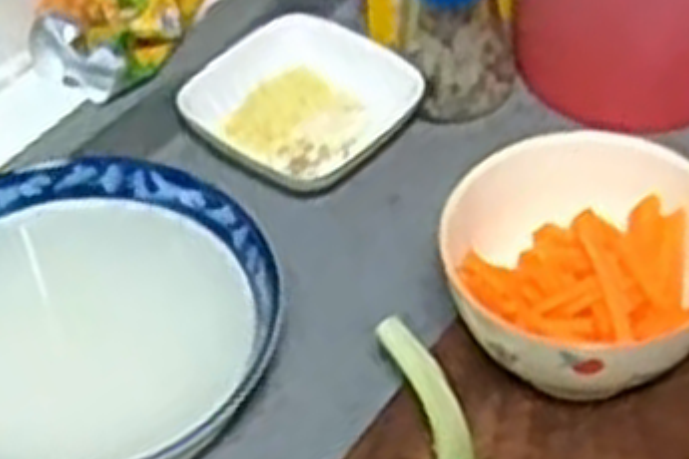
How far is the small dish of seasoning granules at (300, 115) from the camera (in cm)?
78.9
